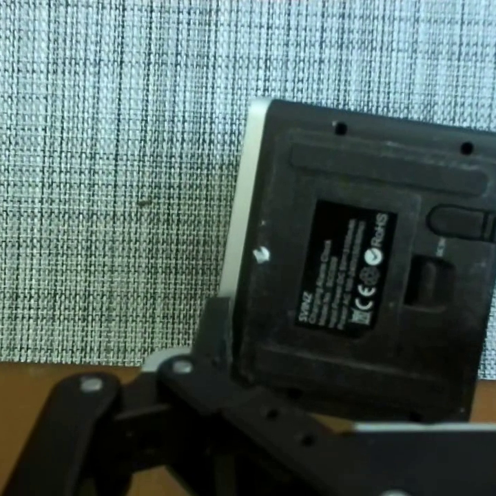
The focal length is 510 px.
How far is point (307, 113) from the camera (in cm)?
15.2
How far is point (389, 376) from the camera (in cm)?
15.2
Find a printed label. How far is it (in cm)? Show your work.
Position in the image: (353, 229)
Edges: (334, 332), (357, 207)
Apparent span = sqrt((357 - 334)^2 + (332 - 207)^2) = 127 px
Physical span ≈ 3.8 cm
Distance from the camera = focal length * physical span / apparent span = 510 * 3.8 / 127 = 15.3 cm
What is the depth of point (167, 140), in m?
0.208
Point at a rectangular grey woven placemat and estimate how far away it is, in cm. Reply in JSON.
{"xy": [111, 85], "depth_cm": 20.6}
